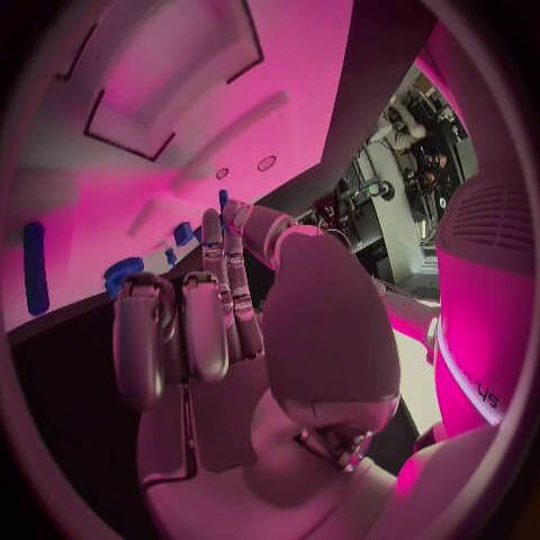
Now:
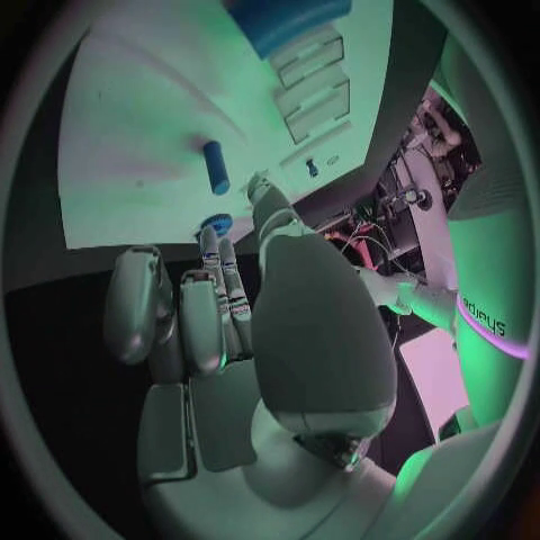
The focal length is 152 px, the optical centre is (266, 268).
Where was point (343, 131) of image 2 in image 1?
[277, 113]
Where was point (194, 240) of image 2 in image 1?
[110, 286]
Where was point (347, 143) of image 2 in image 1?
[289, 135]
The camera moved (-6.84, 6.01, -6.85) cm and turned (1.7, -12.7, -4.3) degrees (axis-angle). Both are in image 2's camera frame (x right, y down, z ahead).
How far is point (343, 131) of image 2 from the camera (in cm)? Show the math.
Match in image 1: (277, 113)
Lens distortion: too large to triangulate
Depth ≈ 15.5 cm
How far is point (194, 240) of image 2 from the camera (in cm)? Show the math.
Match in image 1: (110, 286)
Lens distortion: too large to triangulate
Depth ≈ 29.4 cm
